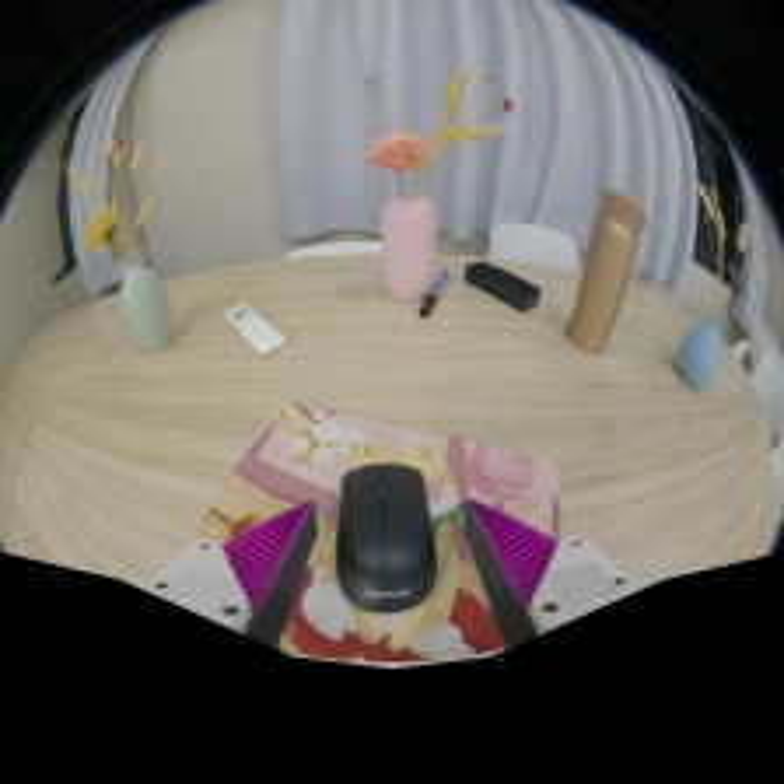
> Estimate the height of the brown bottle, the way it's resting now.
approximately 20.5 centimetres
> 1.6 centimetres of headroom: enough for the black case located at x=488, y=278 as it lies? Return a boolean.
false
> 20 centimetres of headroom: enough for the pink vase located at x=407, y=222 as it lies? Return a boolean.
true
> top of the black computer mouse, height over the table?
approximately 4.0 centimetres
